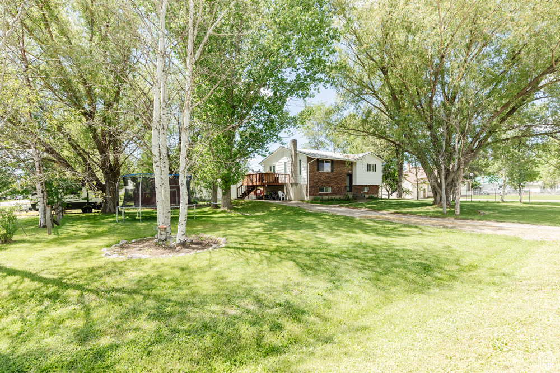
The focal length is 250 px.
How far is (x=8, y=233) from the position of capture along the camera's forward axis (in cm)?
737

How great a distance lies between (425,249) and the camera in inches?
259

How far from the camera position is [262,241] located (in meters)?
7.45

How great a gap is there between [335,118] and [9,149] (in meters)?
17.9

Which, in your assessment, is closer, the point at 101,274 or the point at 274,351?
the point at 274,351

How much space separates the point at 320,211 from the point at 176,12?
12008 mm

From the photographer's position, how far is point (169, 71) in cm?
736

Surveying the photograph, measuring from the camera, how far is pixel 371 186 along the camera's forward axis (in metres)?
31.5

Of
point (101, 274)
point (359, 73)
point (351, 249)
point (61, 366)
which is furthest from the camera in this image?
point (359, 73)

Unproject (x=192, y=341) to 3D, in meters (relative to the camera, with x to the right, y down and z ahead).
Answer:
(-1.01, 1.80, 2.84)

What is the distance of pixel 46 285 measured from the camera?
4.24 metres

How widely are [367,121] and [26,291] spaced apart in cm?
1961

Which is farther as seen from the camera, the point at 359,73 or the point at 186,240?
the point at 359,73

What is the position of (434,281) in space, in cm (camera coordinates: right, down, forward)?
(295, 182, 470)

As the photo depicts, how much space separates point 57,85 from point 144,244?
1168 centimetres

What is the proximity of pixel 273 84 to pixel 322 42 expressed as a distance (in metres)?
3.55

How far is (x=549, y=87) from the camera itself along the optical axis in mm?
13453

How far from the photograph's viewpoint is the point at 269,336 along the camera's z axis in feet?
9.84

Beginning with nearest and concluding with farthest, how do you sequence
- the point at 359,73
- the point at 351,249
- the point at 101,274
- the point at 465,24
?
the point at 101,274, the point at 351,249, the point at 465,24, the point at 359,73

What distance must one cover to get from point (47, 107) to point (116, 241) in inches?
181

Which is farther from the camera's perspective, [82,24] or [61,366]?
[82,24]

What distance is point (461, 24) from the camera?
42.0 ft

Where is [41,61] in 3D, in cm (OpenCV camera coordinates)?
(-1201, -628, 1234)
